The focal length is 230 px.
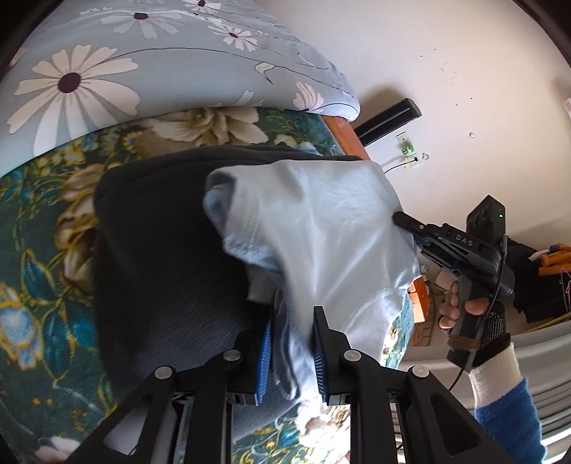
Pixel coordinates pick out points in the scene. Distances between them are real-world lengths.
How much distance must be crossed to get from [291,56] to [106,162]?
0.459 m

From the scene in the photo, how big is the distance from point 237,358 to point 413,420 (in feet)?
0.218

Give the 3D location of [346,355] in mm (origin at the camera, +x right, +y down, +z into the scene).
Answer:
(23, 45, 72)

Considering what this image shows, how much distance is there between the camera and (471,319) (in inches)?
6.74

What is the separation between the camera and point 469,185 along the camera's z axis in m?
1.009

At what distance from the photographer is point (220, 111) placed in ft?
1.014

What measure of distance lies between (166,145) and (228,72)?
6.01 inches

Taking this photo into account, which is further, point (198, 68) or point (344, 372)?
point (198, 68)

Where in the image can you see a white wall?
(448, 68)

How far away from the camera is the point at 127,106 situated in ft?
0.635

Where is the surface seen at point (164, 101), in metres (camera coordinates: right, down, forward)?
(-0.156, -0.174, 0.228)

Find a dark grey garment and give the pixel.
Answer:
[166, 259]

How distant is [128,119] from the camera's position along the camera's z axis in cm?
21.0

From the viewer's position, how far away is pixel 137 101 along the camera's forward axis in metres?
0.199

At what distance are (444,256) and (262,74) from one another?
0.388m

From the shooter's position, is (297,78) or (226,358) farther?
(297,78)

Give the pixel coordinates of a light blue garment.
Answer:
(320, 229)

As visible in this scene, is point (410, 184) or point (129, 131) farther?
point (410, 184)

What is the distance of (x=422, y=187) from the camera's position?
3.809ft

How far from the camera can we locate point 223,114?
0.311 m

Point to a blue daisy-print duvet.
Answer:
(137, 68)
